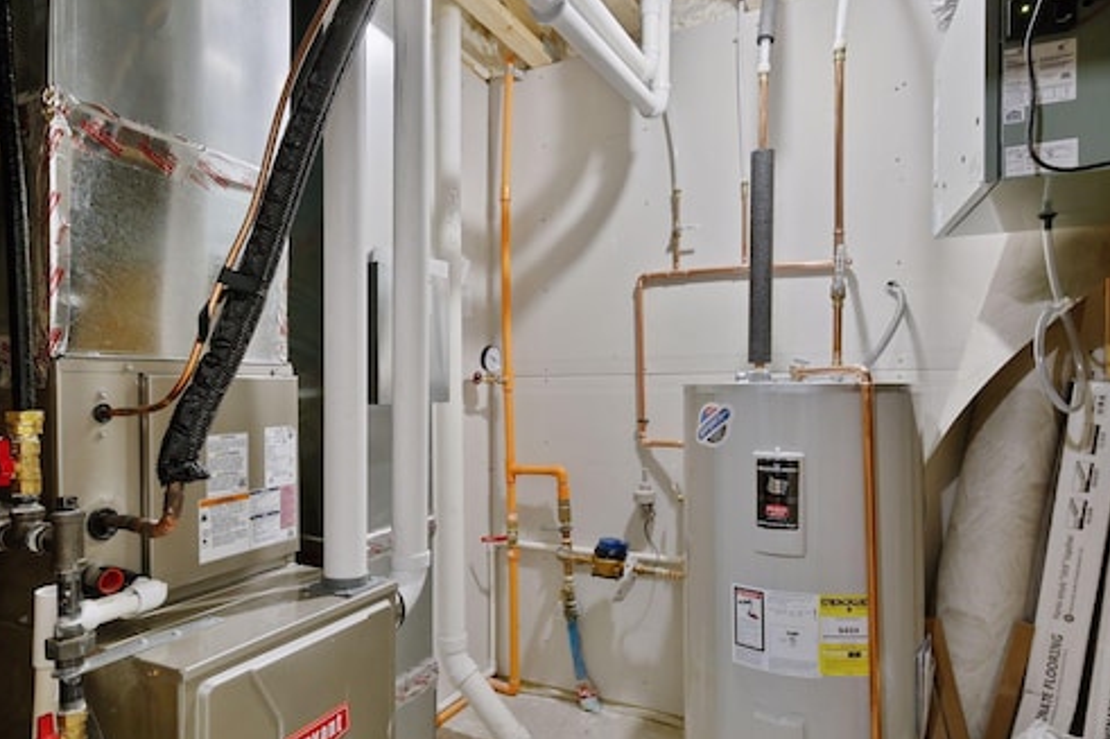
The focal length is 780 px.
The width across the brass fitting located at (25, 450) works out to four centimetres.
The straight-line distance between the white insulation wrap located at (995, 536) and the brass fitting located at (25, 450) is one hundred ninety-seven centimetres.
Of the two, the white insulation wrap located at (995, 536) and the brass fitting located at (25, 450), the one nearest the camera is the brass fitting.
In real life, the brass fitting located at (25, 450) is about twelve centimetres long.
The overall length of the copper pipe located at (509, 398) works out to one hundred ninety-nine centimetres.
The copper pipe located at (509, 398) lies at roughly two hundred fifty-one centimetres from the camera.
